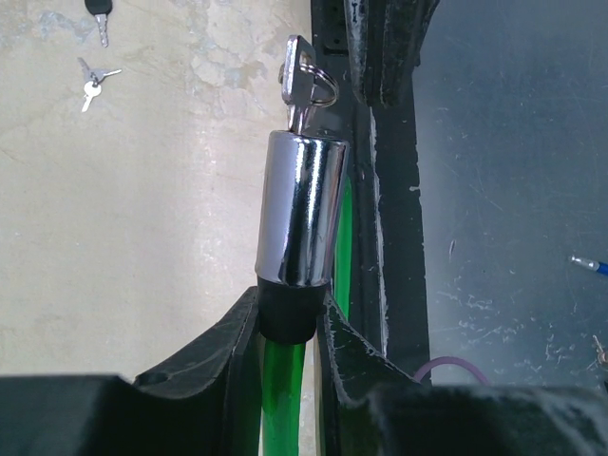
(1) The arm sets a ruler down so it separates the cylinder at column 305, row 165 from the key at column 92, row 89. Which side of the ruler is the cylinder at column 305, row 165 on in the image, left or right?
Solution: Right
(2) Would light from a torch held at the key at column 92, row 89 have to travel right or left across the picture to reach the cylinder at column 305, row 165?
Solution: Right
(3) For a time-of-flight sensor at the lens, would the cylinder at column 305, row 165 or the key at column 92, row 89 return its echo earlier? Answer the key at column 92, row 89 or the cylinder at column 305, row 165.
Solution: The cylinder
